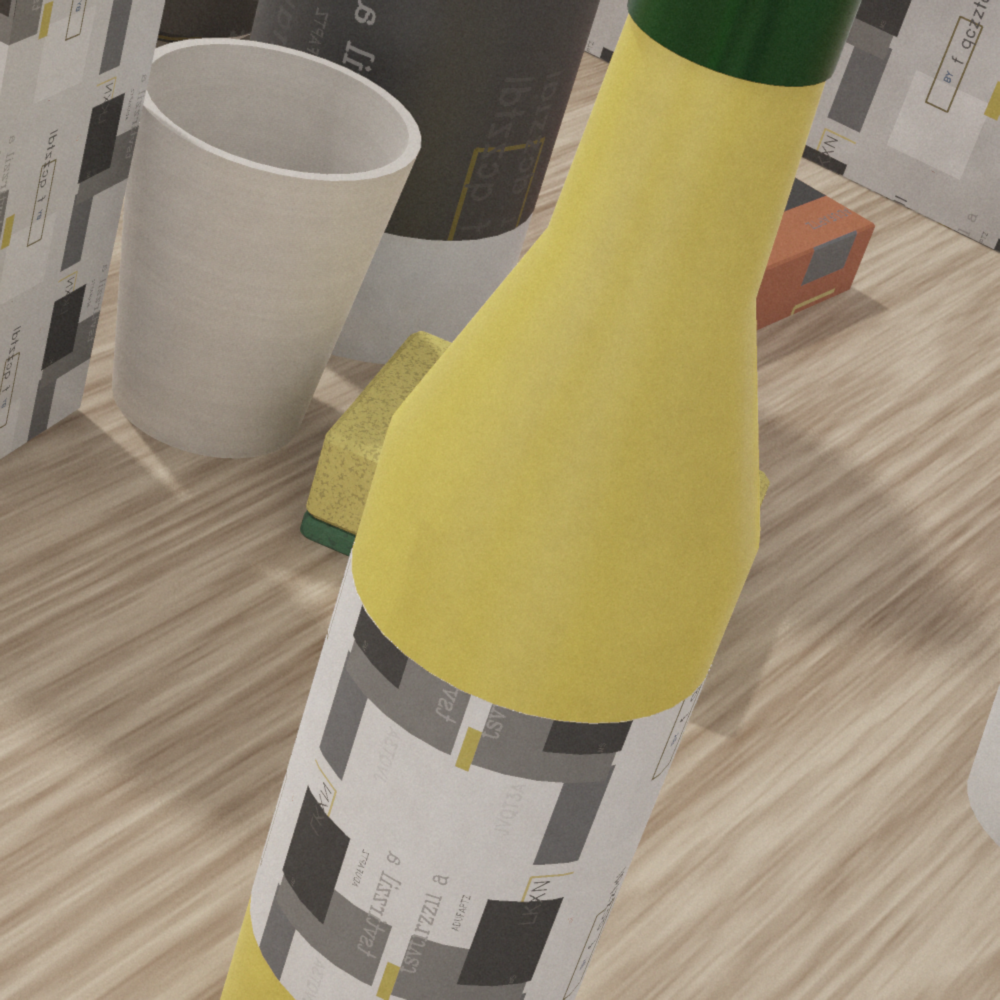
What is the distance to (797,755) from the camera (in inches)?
22.10

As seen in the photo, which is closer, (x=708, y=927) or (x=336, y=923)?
(x=336, y=923)

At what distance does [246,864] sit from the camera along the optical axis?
48.1cm

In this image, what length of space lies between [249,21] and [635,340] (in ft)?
1.604

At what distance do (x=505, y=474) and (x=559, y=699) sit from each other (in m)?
0.036

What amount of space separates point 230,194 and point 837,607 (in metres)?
0.192

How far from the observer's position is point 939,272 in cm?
80.5

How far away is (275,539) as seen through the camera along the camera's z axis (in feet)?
1.888

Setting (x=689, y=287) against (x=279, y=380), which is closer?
(x=689, y=287)

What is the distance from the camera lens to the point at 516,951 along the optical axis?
0.385 metres

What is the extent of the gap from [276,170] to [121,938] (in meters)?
0.182

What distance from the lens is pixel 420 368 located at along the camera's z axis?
1.964 feet

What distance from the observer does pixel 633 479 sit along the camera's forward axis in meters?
0.340

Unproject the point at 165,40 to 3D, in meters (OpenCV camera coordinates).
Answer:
(-0.110, -0.151, 0.787)

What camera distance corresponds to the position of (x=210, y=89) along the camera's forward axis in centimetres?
59.6

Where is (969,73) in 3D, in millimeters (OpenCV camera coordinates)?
(159, -145, 811)

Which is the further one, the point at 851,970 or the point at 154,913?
the point at 851,970
